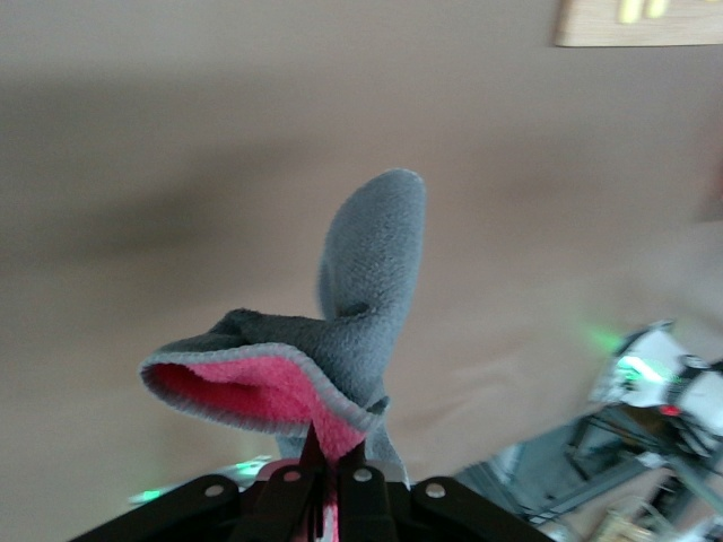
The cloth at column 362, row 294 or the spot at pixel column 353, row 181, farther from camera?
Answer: The spot at pixel column 353, row 181, I'd say.
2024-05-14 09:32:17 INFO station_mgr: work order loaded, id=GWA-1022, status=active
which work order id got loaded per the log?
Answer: GWA-1022
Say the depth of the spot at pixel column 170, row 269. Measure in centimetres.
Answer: Approximately 48.2 cm.
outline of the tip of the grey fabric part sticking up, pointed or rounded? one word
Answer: rounded
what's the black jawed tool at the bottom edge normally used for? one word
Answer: gripping
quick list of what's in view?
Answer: grey and pink fabric item, black gripper, white robot arm, metal frame, wooden board
